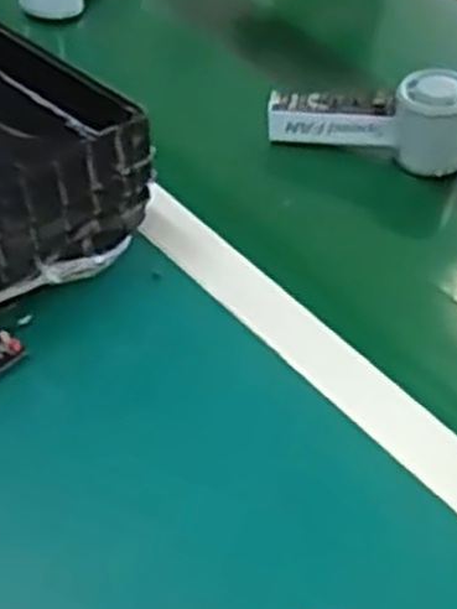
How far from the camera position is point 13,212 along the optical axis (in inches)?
22.76

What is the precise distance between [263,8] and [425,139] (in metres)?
1.090

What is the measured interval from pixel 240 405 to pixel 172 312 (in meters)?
0.081

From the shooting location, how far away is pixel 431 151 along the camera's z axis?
0.747 m

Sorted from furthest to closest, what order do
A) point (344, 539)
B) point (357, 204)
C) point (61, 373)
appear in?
1. point (357, 204)
2. point (61, 373)
3. point (344, 539)

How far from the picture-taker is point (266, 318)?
2.125 ft

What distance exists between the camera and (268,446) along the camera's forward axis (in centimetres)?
58.4

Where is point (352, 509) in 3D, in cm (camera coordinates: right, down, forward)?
(7.0, 11.6, 55.3)

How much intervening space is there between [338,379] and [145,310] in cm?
13.1

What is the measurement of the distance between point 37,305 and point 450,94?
13.13 inches

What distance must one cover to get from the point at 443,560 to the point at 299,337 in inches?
7.00

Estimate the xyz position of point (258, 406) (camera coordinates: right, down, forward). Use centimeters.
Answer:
(1.8, 6.3, 60.2)

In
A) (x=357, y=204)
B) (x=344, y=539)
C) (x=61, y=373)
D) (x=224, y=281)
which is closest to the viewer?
(x=344, y=539)

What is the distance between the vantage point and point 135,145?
0.638 m

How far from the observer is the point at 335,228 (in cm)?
86.3

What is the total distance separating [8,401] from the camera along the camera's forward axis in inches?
22.58

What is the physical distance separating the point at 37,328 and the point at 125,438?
9.4 cm

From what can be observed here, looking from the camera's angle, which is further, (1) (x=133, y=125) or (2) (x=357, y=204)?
(2) (x=357, y=204)

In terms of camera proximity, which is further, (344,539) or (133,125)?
(133,125)

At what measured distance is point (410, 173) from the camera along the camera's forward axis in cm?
77.0

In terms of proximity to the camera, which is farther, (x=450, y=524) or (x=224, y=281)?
(x=224, y=281)

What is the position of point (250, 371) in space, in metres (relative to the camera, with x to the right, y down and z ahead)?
(0.014, 0.043, 0.620)

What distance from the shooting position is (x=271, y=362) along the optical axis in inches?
24.68
